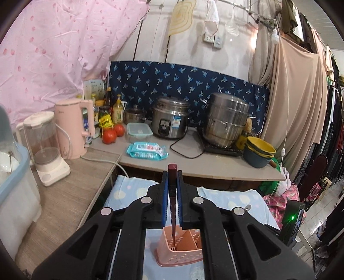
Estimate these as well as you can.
Checking: how far is the spot at pixel (89,41) from my camera right now in inches? 21.4
is the spot at pixel (135,185) nearer to camera compared to the spot at pixel (199,97) Yes
camera to the spot at pixel (200,28) longer than camera to the spot at pixel (67,164)? Yes
